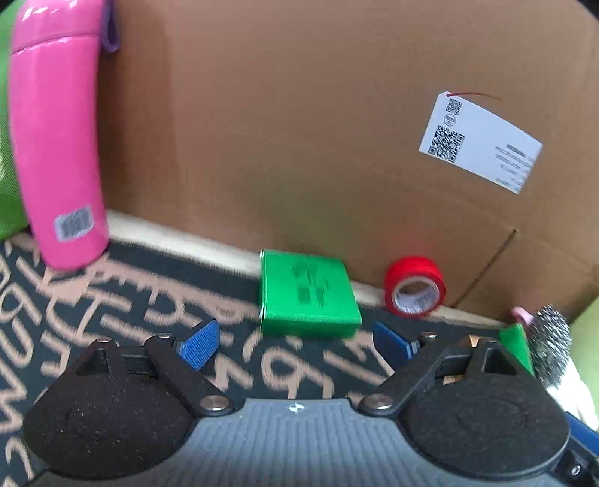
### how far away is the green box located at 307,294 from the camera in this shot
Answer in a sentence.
The range from the camera to the green box located at 307,294 is 171 millimetres.

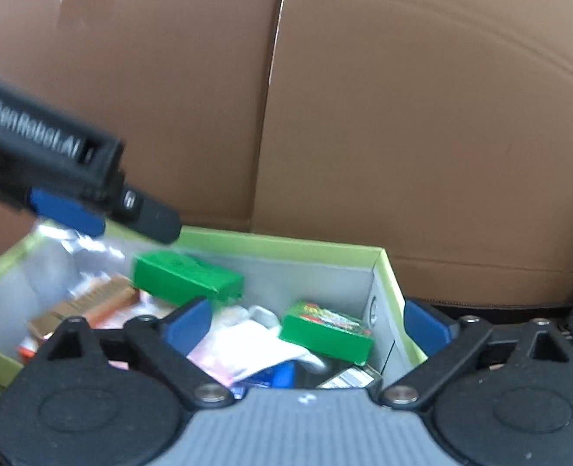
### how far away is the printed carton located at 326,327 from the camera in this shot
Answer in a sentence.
The range from the camera to the printed carton located at 326,327 is 184 millimetres.

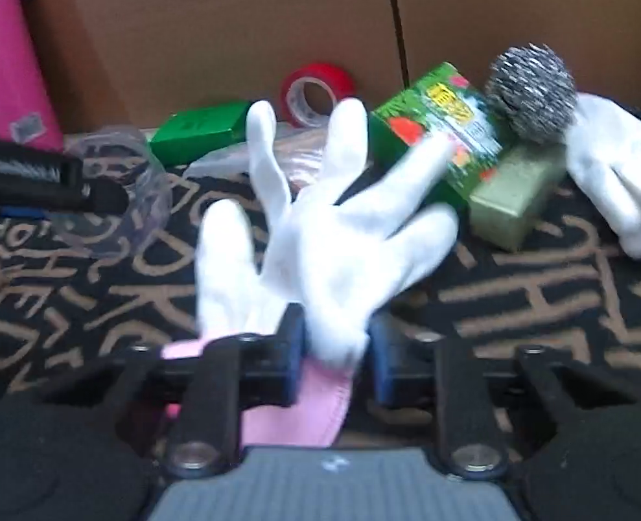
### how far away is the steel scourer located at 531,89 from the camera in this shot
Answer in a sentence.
The range from the camera to the steel scourer located at 531,89 is 185 millimetres.

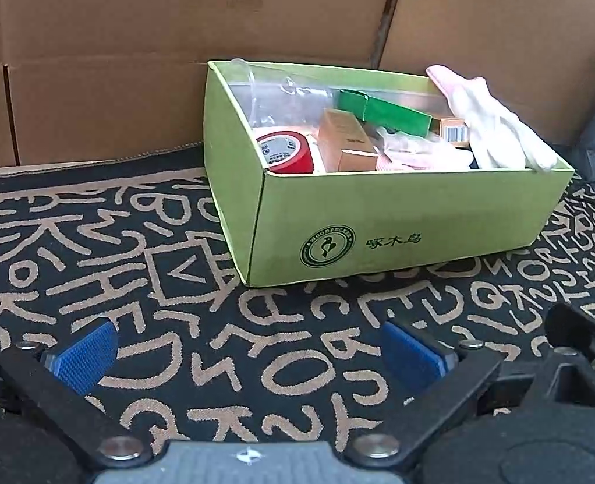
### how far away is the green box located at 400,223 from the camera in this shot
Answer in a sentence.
The range from the camera to the green box located at 400,223 is 270 millimetres.

